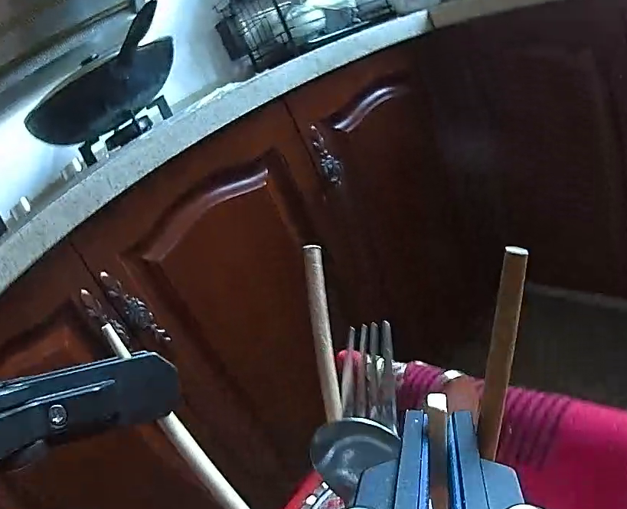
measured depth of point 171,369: 134 mm
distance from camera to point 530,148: 895 mm
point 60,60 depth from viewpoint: 966 mm
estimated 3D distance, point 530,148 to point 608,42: 304 mm
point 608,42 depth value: 633 mm
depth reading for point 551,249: 1012 mm
